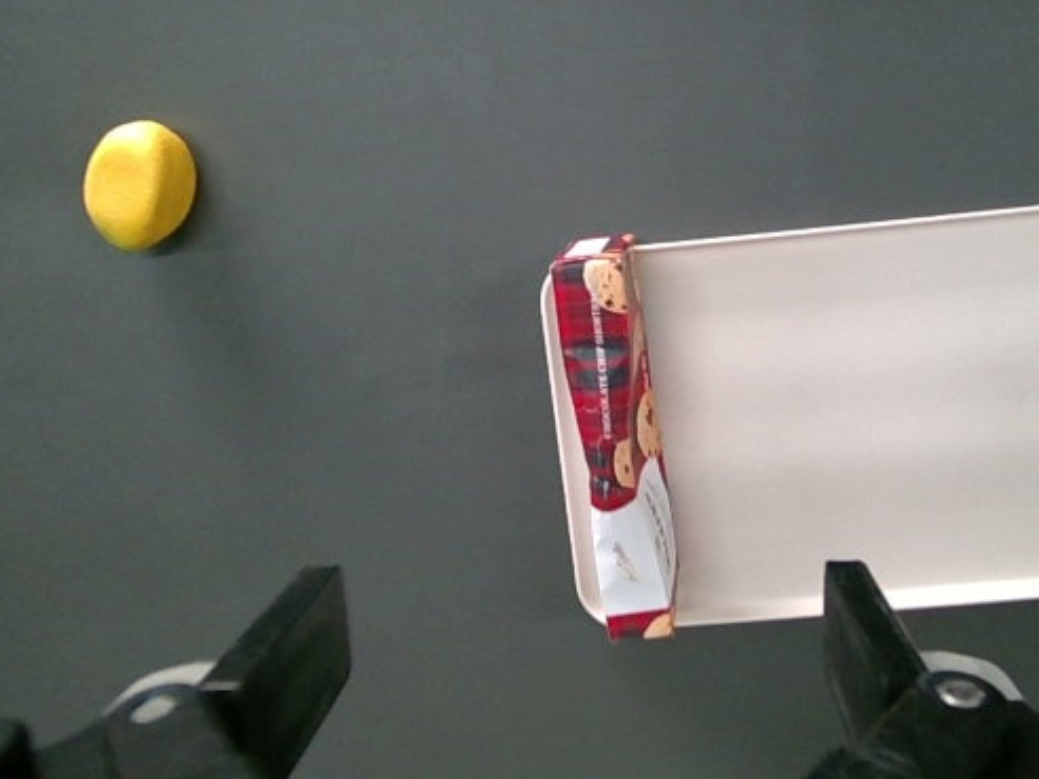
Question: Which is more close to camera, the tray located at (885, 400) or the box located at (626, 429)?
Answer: Between the tray located at (885, 400) and the box located at (626, 429), the lens is nearest to the box.

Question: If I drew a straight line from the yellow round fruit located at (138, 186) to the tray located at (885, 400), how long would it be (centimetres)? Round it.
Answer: Straight-line distance, the yellow round fruit located at (138, 186) to the tray located at (885, 400): 49 cm.

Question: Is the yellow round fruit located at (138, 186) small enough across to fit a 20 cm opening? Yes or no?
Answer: yes

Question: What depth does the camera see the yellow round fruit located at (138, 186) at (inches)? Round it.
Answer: Seen from the camera, the yellow round fruit located at (138, 186) lies at a depth of 20 in.

